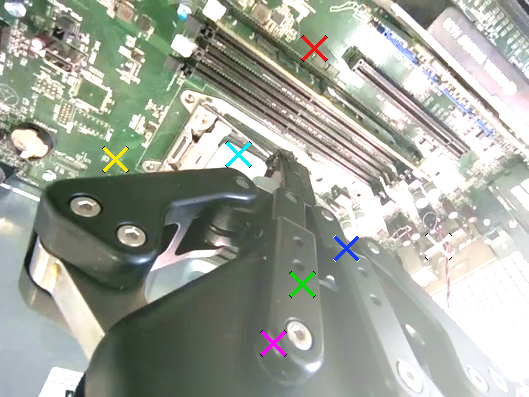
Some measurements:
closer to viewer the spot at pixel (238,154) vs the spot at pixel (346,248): the spot at pixel (346,248)
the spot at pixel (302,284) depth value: 3.1 inches
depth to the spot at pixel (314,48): 6.5 inches
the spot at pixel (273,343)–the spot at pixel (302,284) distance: 0.8 inches
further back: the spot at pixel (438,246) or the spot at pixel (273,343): the spot at pixel (438,246)
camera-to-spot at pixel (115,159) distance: 8.3 inches
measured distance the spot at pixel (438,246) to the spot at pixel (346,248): 6.3 inches
